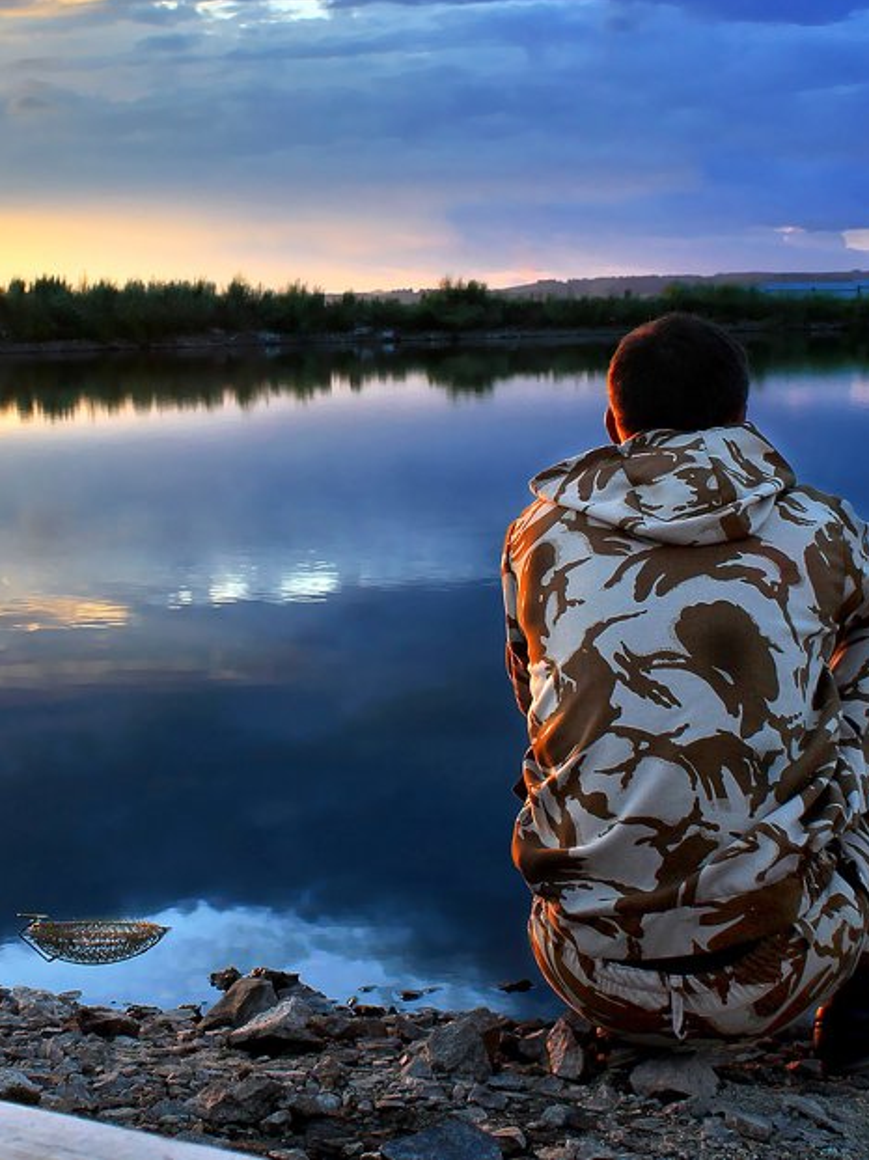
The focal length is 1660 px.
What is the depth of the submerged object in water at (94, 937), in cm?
363.5
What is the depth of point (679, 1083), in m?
2.549
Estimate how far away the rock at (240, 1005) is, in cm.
310.7
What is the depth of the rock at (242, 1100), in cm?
259.0
